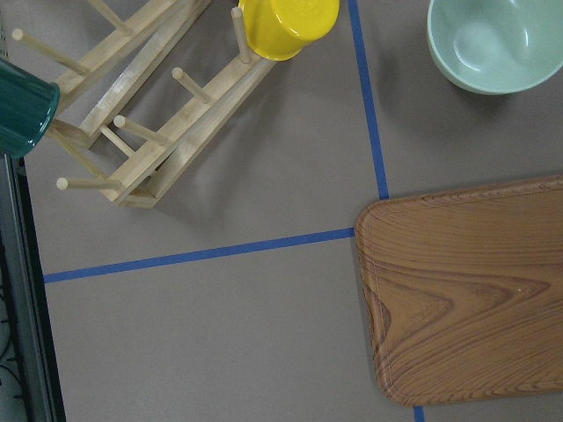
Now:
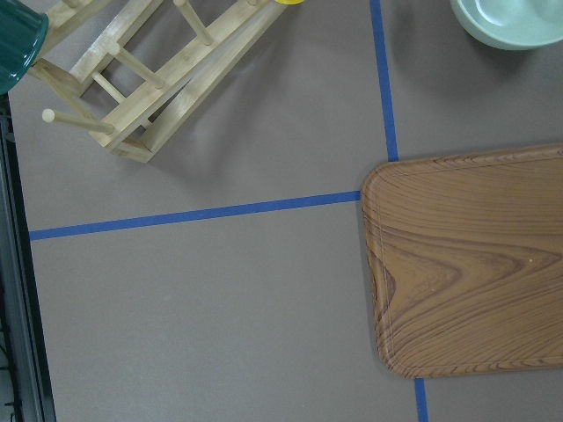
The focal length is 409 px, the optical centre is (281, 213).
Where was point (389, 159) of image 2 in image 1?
[380, 197]
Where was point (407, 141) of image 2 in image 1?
[396, 179]
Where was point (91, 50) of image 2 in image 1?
[98, 106]
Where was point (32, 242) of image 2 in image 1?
[47, 285]
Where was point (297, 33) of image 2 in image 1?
[289, 83]
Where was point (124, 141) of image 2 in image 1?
[130, 193]
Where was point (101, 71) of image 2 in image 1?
[108, 124]
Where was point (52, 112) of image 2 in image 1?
[65, 180]
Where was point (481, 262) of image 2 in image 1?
[472, 293]
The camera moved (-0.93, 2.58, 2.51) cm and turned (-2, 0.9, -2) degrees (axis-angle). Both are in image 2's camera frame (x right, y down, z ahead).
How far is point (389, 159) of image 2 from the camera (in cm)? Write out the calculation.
In image 1: (380, 197)
Lens distortion: small
Without the rotation = (380, 197) rotated by (2, -0.9, 2) degrees = (374, 186)
Parallax in y = 186 − 159 = 27 px
Pixels from centre = 186 − 213 = -27 px
Depth = (focal length × move down − pixels from centre × move ahead) ÷ parallax = (409 × 2.58 − (-27) × 2.51) ÷ 27 = (1055.22 − (-67.77)) ÷ 27 = 1122.99 ÷ 27 = 41.6 cm
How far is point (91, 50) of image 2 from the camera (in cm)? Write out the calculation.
In image 1: (98, 106)
Lens distortion: small
Without the rotation = (98, 106) rotated by (2, -0.9, 2) degrees = (93, 83)
Parallax in y = 83 − 50 = 33 px
Pixels from centre = 83 − 213 = -130 px
Depth = (focal length × move down − pixels from centre × move ahead) ÷ parallax = (409 × 2.58 − (-130) × 2.51) ÷ 33 = (1055.22 − (-326.3)) ÷ 33 = 1381.52 ÷ 33 = 41.9 cm
